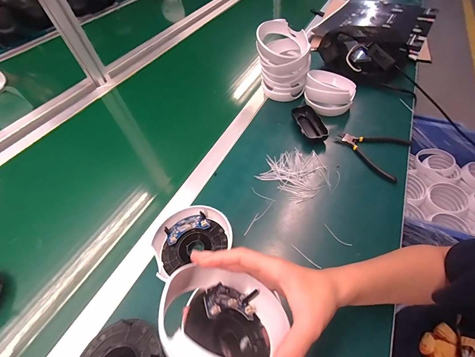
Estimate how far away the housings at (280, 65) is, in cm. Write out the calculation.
Edge pixels: (279, 18), (290, 101)
Real span across the line of sight ≈ 20.2 cm
Span in pixels = sqrt((290 - 279)^2 + (101 - 18)^2) = 84 px
Focal length ≈ 250 px
Depth = focal length * real span / span in pixels = 250 * 20.2 / 84 = 60.1 cm
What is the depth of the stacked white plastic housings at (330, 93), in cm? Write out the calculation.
Edge pixels: (303, 93), (355, 93)
Real span across the line of sight ≈ 12.4 cm
Span in pixels = 355 - 303 = 52 px
Depth = focal length * real span / span in pixels = 250 * 12.4 / 52 = 59.6 cm
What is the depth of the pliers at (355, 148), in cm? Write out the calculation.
Edge pixels: (335, 138), (411, 143)
Real span across the line of sight ≈ 15.6 cm
Span in pixels = sqrt((411 - 335)^2 + (143 - 138)^2) = 76 px
Depth = focal length * real span / span in pixels = 250 * 15.6 / 76 = 51.3 cm
